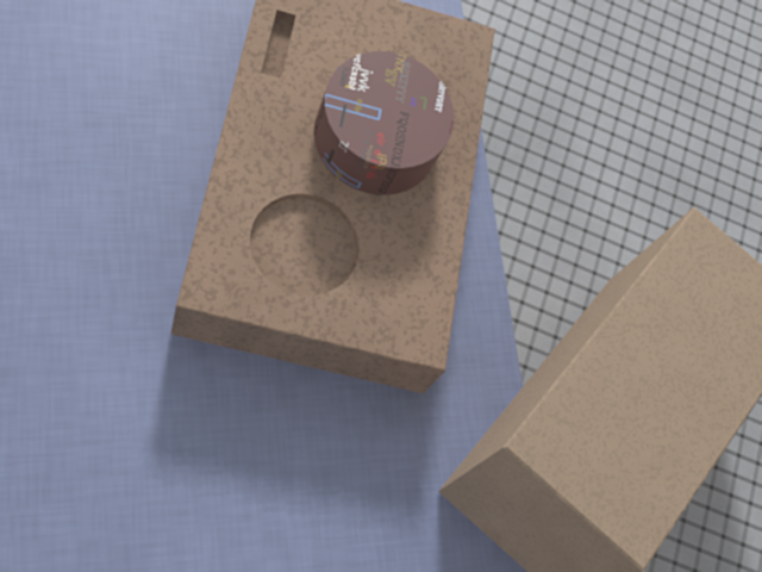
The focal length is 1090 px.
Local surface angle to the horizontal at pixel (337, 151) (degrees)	90
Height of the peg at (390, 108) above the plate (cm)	2.2
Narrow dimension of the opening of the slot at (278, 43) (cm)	0.8
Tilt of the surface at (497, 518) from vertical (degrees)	0
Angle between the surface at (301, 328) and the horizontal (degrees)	1
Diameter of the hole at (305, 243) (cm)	4.0
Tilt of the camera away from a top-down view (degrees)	26
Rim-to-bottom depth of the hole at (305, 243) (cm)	0.4
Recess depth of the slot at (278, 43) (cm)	0.5
